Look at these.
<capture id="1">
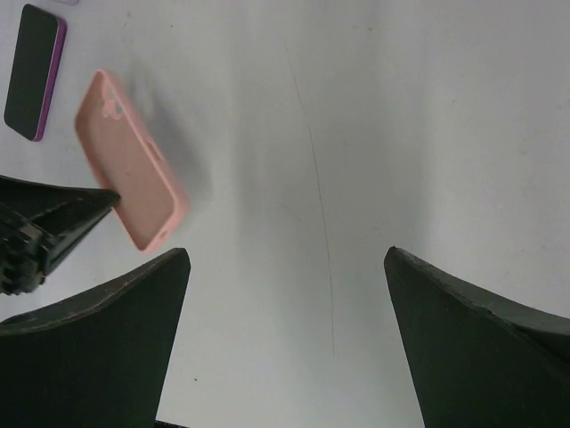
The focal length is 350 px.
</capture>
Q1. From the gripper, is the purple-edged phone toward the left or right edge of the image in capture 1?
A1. Left

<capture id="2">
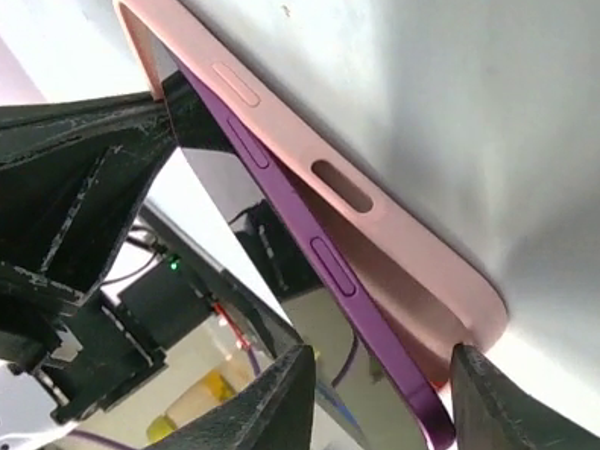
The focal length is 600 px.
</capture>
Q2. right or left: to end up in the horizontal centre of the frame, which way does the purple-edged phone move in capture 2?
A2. Left

